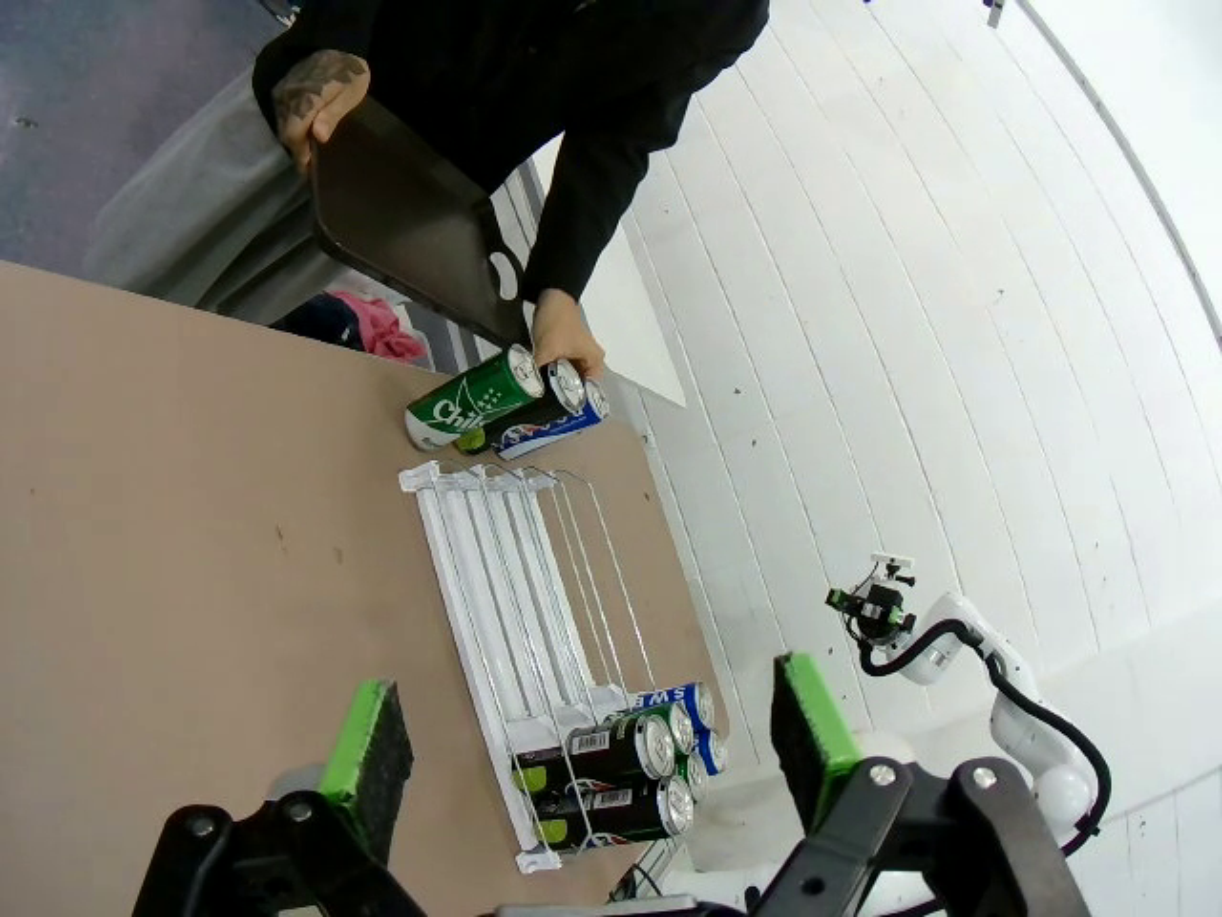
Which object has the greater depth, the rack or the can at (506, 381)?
Probably the rack.

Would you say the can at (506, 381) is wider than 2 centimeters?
yes

